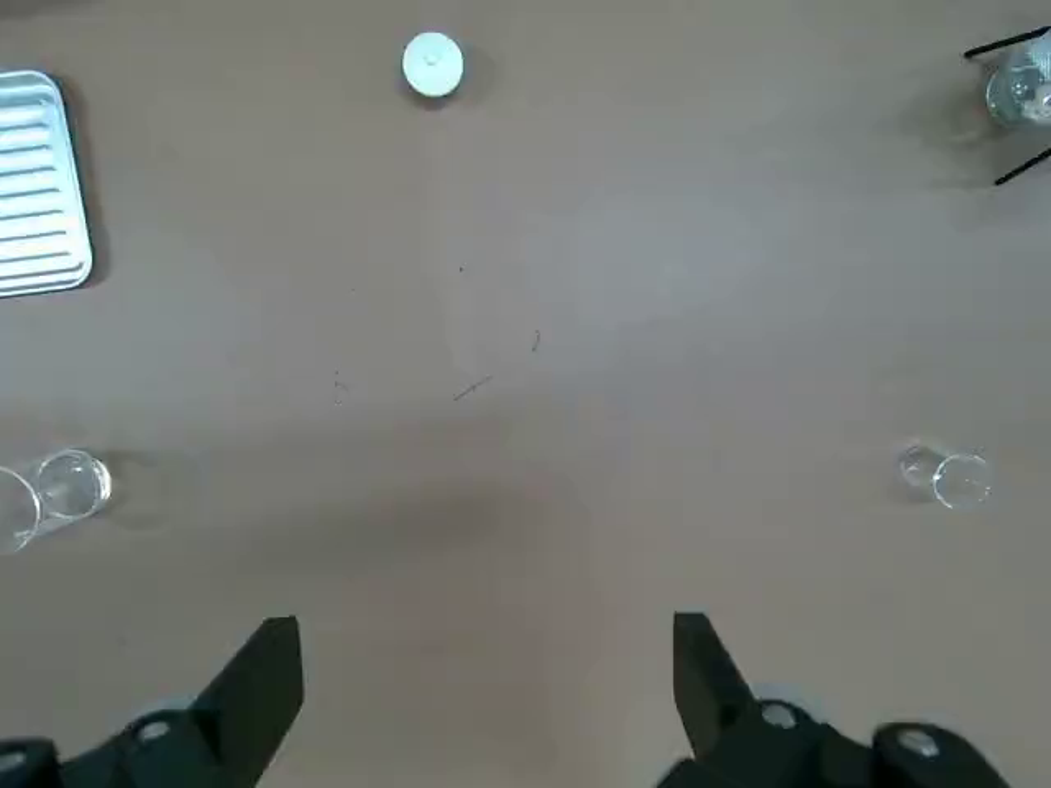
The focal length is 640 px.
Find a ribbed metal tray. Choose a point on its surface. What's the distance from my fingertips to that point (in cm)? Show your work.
Where the fingertips would meet: at (492, 619), depth ≈ 15.6 cm
Ribbed metal tray: at (45, 245), depth ≈ 60.4 cm
Forward = object depth - fingertip depth = 60.4 - 15.6 = 44.8 cm
Right of the fingertips ≈ -45.4 cm
Down from the fingertips ≈ -20.0 cm
Straight-line distance = √(forward² + right² + down²) = √(44.8² + (-45.4)² + (-20.0)²) = 66.8 cm
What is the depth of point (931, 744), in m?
0.088
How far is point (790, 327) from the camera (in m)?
0.597
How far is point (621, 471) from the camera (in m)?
0.617
